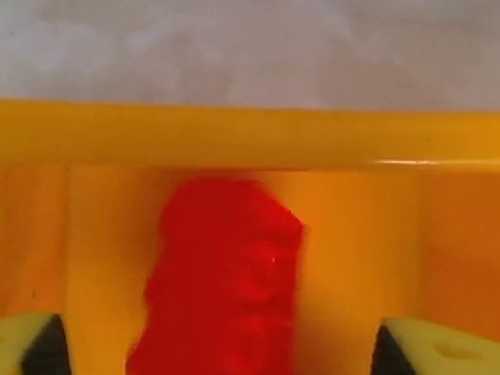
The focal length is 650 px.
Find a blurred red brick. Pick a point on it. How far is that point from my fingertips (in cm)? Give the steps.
Where the fingertips would meet: pixel (219, 346), depth ≈ 9.4 cm
Blurred red brick: pixel (217, 336), depth ≈ 12.8 cm
Ahead = object depth - fingertip depth = 12.8 - 9.4 = 3.4 cm
Right of the fingertips ≈ 0.0 cm
Down from the fingertips ≈ 1.0 cm
Distance = sqrt(ahead^2 + right^2 + down^2) = sqrt(3.4^2 + 0.0^2 + 1.0^2) = 3.5 cm
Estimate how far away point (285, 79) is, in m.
0.186
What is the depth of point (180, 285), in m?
0.133
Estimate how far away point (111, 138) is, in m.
0.104
